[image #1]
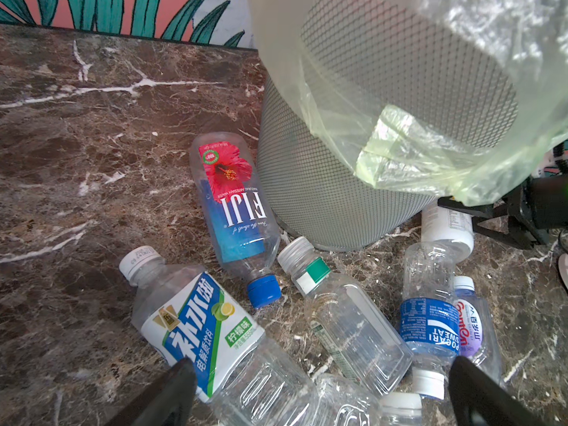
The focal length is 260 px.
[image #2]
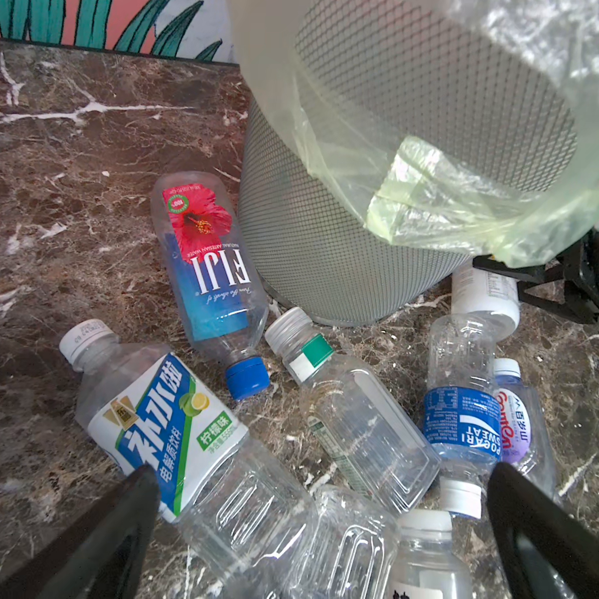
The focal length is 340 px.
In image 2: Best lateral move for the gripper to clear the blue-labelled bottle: left.
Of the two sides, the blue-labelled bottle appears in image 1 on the right.
